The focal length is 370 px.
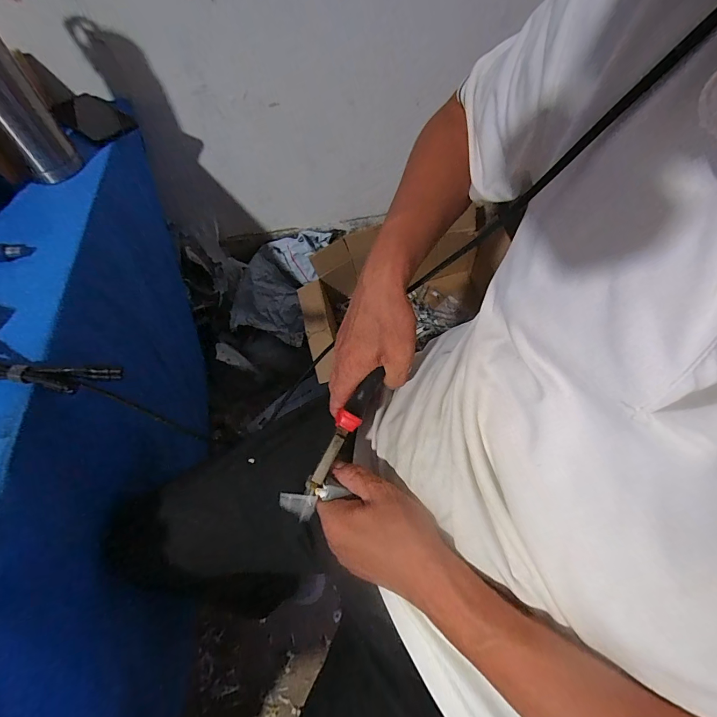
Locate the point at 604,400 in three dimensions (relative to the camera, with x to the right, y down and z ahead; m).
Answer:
(0.131, 0.022, 0.199)

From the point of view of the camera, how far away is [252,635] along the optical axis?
0.767 m

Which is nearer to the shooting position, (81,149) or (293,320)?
(81,149)

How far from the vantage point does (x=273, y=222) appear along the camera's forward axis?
93.4 centimetres

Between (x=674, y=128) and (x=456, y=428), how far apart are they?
204 millimetres

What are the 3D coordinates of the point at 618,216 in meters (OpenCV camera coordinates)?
(0.130, -0.071, 0.186)

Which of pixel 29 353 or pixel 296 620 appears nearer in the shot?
pixel 29 353

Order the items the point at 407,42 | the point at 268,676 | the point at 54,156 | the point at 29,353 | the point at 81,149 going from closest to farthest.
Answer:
the point at 29,353
the point at 54,156
the point at 81,149
the point at 407,42
the point at 268,676

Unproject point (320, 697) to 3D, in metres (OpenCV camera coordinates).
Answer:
(-0.037, 0.330, 0.363)

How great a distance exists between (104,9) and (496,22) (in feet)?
2.083

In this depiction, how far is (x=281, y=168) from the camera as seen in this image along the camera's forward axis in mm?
832

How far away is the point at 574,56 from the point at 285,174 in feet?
2.414

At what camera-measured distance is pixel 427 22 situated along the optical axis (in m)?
0.641

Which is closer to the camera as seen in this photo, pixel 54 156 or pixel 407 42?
pixel 54 156

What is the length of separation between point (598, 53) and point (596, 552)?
0.269 metres

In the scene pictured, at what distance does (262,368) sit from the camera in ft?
3.283

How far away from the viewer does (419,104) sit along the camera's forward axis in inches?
29.67

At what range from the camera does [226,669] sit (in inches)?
29.15

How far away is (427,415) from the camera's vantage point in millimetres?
312

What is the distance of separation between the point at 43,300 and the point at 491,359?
0.487 m

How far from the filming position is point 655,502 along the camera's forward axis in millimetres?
188

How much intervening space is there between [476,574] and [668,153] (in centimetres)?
25.9

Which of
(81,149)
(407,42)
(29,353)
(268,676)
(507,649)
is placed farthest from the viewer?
(268,676)
